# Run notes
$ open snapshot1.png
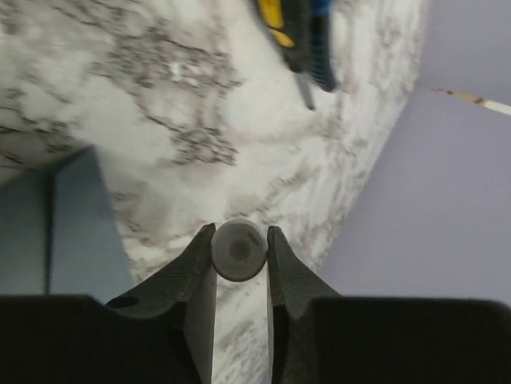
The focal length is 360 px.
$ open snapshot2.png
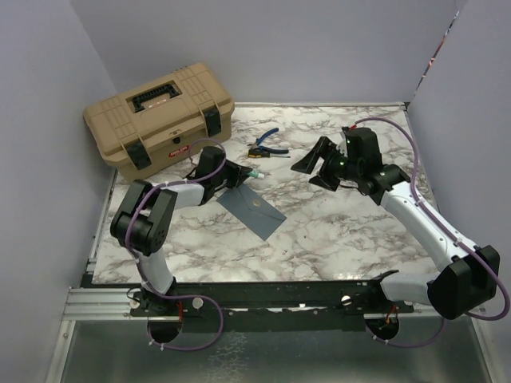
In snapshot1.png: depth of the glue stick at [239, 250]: 12 centimetres
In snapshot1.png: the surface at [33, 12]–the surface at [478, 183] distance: 79 centimetres
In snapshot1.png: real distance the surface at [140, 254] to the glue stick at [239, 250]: 10 centimetres
